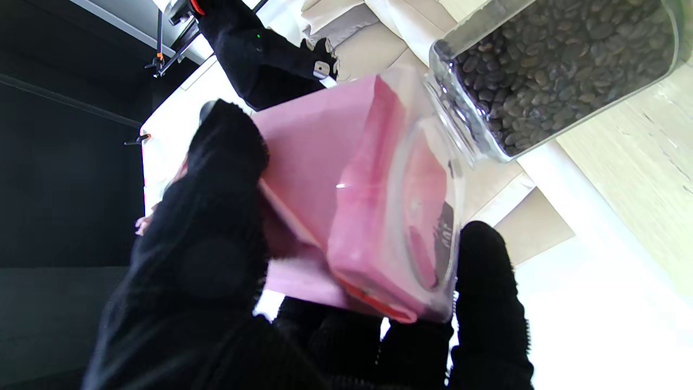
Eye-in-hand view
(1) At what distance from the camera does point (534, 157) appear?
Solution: Depth: 19.5 inches.
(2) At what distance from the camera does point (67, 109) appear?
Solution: Depth: 91.6 inches.
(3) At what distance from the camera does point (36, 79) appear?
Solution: Depth: 87.1 inches.
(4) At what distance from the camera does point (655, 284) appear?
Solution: Depth: 15.4 inches.
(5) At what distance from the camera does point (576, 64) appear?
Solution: Depth: 7.1 inches.
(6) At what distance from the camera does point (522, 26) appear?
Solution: Depth: 7.4 inches.
